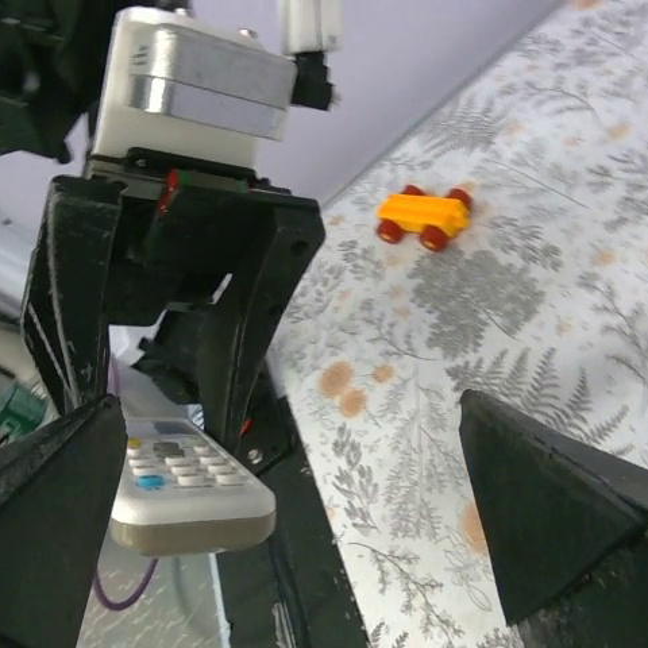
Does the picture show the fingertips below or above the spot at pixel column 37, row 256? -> below
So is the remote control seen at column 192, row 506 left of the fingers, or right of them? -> left
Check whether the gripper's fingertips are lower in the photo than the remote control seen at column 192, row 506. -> no
